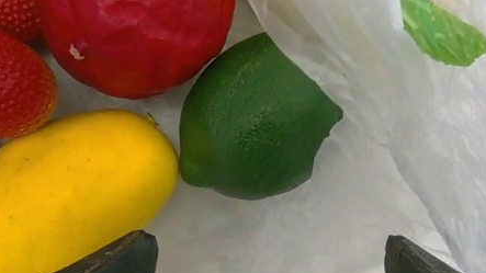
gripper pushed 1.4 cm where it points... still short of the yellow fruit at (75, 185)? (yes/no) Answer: Yes
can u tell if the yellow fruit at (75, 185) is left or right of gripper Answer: Left
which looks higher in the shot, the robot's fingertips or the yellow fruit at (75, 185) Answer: The yellow fruit at (75, 185)
